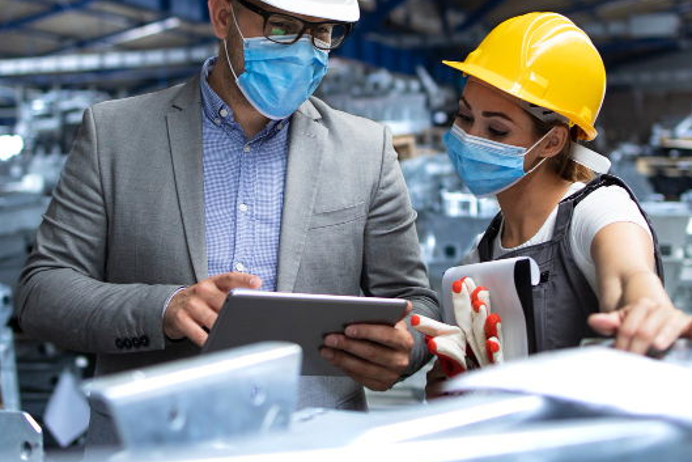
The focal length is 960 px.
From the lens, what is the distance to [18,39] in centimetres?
1663

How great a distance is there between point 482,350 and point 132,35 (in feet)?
47.9

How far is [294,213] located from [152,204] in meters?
0.29

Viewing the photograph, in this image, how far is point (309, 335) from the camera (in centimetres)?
162

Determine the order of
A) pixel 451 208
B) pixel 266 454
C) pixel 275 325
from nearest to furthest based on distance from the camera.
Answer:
pixel 266 454
pixel 275 325
pixel 451 208

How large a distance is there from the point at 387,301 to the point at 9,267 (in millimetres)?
5211

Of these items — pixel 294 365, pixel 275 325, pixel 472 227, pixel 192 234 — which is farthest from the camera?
pixel 472 227

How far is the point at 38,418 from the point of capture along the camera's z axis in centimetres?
615

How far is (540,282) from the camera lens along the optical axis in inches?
69.7

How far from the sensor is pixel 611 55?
25069mm

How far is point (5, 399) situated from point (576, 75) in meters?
3.91

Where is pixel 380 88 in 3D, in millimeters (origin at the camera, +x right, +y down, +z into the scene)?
(287, -1205, 8042)

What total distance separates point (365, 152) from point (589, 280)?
600 millimetres

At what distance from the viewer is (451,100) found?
512 inches

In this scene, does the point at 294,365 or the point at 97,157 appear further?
the point at 97,157

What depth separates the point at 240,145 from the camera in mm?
2040

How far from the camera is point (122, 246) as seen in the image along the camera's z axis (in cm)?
197

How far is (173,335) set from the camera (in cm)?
173

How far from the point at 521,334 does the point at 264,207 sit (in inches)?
23.5

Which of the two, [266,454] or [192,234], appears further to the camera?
[192,234]

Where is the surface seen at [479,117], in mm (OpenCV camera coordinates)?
(278, -238, 1993)

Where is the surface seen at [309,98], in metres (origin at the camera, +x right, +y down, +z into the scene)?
(-0.08, -0.30, 2.14)
